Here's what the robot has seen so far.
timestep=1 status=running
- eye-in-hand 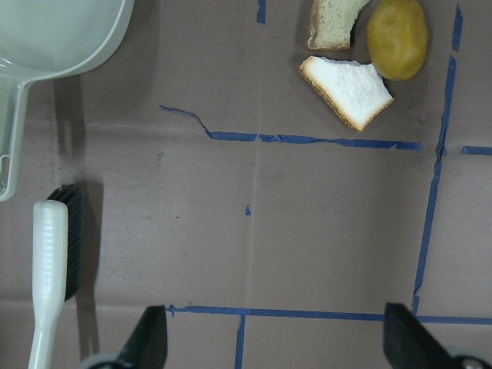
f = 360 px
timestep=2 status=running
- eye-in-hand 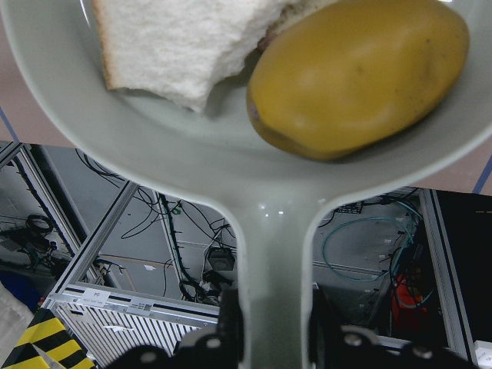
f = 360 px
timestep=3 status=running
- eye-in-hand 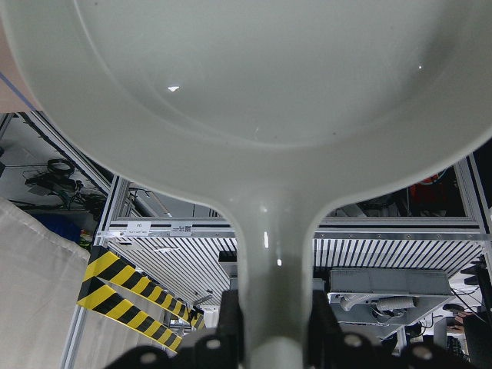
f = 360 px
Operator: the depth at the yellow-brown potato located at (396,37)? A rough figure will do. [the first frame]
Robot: around 0.39 meters
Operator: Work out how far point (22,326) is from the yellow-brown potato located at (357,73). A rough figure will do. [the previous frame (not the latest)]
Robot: around 2.10 meters
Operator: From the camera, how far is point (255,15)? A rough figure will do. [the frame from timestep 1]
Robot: around 0.43 meters
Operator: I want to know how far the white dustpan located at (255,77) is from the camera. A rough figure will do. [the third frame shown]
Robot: around 0.20 meters
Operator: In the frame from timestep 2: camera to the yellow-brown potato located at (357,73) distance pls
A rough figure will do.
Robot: around 0.13 meters
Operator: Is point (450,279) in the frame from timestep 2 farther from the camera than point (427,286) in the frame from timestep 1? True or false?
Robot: true
